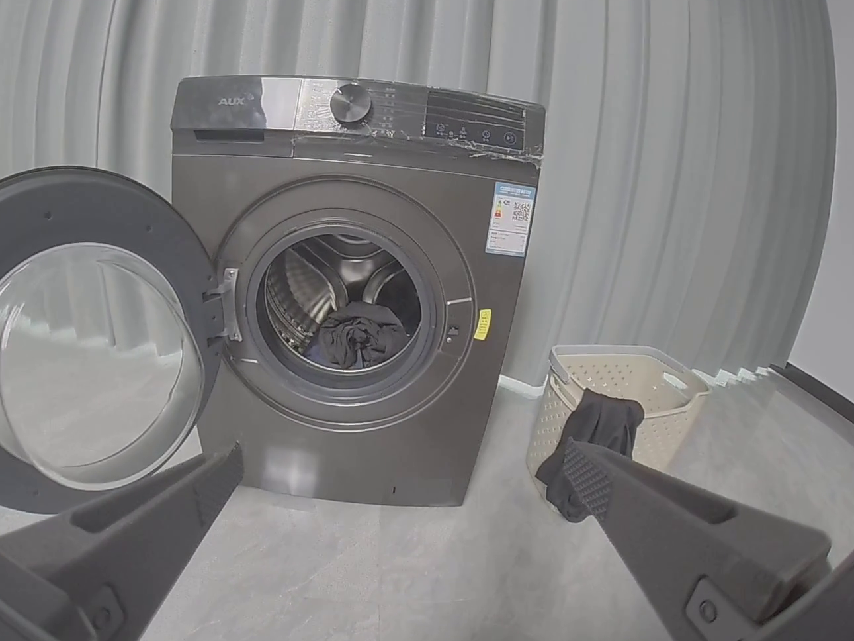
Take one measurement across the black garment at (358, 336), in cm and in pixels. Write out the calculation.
Physical size ≈ 17.8 cm
Opposite edges: (321, 357), (395, 316)
Apparent size = sqrt((395 - 321)^2 + (357 - 316)^2) = 85 px
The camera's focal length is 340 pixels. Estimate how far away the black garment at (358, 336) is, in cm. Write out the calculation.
Depth = focal length * physical size / apparent size = 340 * 17.8 / 85 = 71.2 cm
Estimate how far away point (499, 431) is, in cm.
100.2
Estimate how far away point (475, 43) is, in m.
0.893
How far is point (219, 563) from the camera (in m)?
0.498
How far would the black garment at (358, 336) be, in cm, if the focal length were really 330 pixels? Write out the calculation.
Depth = focal length * physical size / apparent size = 330 * 17.8 / 85 = 69.1 cm
